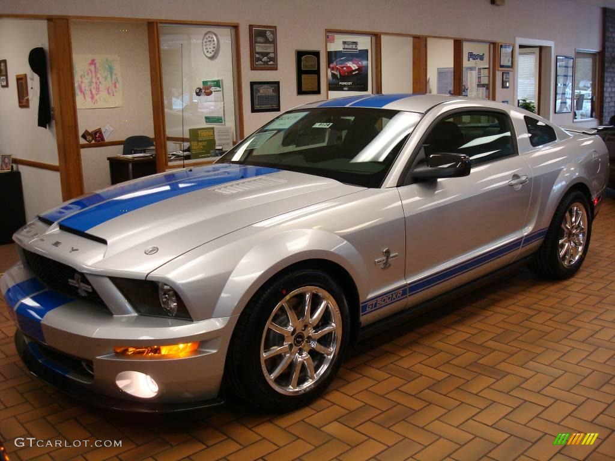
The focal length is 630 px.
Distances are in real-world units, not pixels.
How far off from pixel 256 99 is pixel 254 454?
554 centimetres

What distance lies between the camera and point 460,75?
10531 mm

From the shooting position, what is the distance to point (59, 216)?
303 centimetres

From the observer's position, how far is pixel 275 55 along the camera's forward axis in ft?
24.8

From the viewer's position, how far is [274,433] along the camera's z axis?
8.86ft

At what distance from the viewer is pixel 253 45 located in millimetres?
7348

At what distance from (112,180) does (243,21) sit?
3.22 meters

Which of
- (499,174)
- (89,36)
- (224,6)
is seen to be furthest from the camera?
(89,36)

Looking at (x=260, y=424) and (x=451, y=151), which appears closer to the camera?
(x=260, y=424)

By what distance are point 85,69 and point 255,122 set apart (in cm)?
342

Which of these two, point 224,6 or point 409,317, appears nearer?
point 409,317

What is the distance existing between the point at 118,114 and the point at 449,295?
293 inches

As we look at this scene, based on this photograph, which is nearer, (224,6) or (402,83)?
(224,6)

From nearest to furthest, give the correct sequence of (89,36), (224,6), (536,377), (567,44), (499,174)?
(536,377) → (499,174) → (224,6) → (89,36) → (567,44)

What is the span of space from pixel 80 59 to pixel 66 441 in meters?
7.79

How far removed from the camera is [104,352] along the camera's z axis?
2.42 metres

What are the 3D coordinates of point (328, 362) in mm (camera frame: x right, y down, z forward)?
(101, 623, 2959)

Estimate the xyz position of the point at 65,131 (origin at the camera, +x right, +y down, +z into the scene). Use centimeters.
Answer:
(-236, -97, 611)

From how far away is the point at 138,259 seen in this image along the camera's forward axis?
8.16 feet

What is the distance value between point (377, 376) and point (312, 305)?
0.64m

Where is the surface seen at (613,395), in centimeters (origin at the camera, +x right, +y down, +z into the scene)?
(146, 79, 299)

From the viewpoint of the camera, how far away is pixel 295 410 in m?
2.89

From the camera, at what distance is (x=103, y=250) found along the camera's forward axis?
2.57 m
